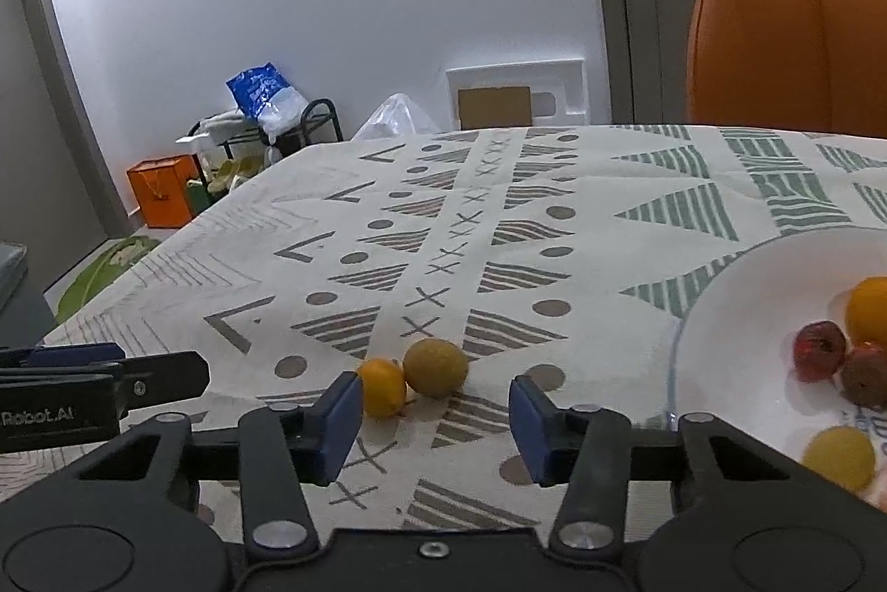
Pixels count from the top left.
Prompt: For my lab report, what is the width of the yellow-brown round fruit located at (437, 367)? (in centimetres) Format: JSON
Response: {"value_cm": 2.7}

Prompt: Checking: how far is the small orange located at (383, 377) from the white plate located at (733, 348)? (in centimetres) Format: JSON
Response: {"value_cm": 14.1}

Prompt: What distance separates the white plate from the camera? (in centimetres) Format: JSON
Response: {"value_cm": 17.4}

